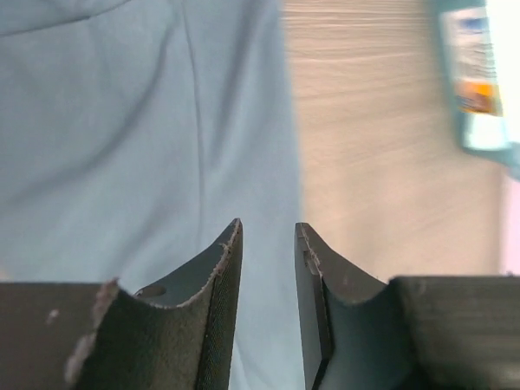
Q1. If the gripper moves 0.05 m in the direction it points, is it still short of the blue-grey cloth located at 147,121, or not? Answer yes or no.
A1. Yes

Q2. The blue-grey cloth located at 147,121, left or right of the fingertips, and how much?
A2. Left 0.091 m

